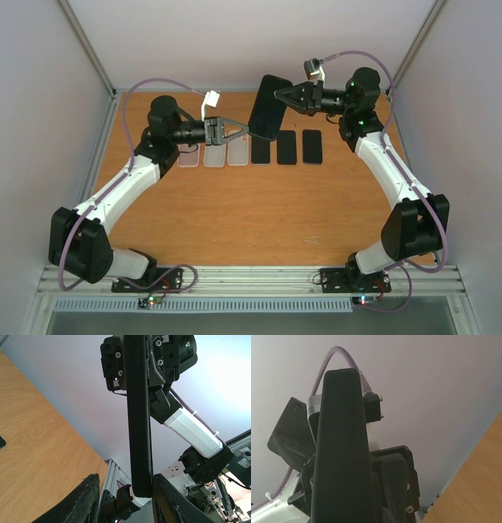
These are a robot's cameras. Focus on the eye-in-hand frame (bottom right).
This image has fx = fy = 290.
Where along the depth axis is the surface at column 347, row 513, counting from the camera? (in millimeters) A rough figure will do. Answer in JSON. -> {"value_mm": 67}
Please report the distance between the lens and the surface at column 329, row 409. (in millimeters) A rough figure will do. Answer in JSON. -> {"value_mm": 92}
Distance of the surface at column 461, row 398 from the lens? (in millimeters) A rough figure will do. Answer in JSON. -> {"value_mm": 796}
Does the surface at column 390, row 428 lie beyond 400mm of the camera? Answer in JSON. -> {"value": true}
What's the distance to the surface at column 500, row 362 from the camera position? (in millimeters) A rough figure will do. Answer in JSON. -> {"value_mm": 771}
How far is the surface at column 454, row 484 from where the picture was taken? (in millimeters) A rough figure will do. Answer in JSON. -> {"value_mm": 777}
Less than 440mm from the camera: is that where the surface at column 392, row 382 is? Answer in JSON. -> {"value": false}
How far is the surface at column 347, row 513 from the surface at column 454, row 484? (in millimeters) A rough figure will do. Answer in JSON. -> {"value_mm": 750}
